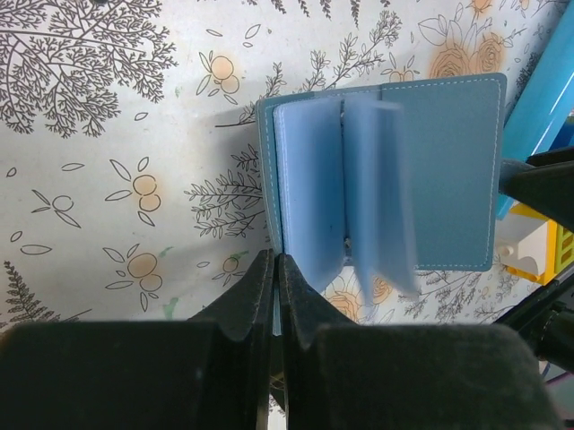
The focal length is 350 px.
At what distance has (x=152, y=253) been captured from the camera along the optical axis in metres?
0.159

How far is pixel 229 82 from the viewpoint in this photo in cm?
15.6

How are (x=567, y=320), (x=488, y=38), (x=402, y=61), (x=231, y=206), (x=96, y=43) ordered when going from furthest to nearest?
1. (x=567, y=320)
2. (x=488, y=38)
3. (x=402, y=61)
4. (x=231, y=206)
5. (x=96, y=43)

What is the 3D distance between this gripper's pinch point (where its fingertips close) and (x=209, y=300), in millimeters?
52

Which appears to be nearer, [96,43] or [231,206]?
[96,43]

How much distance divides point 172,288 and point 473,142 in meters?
0.165

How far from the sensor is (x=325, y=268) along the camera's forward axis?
17.3 centimetres

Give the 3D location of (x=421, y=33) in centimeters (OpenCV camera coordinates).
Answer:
(8.2, -10.7, 20.2)

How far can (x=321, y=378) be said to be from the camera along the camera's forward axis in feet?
0.109

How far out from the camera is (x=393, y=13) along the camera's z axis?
189mm

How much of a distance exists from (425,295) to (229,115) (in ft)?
0.675

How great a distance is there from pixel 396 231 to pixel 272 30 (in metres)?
0.111

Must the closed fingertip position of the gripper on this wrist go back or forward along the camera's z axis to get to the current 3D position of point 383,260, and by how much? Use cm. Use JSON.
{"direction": "forward", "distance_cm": 2.8}

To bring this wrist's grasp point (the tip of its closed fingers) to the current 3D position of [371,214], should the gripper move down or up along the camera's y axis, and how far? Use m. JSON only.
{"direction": "up", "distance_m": 0.020}

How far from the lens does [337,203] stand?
0.567ft

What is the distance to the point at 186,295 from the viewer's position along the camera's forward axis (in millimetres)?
173

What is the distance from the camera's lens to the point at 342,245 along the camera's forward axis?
18.5cm

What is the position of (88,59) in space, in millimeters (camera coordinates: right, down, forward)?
(-71, -59, 129)

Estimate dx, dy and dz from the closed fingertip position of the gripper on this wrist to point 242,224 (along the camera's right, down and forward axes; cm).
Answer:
(-1.7, -1.5, 2.9)

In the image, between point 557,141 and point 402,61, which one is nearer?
point 402,61

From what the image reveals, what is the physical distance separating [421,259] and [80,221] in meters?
0.170

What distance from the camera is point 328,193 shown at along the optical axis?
0.164 metres

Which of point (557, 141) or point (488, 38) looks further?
point (557, 141)

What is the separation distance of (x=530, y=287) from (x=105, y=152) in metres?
0.406

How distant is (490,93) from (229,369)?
0.183m

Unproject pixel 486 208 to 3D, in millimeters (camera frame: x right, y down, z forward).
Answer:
(108, -5, 183)

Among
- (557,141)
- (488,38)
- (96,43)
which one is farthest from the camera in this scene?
(557,141)
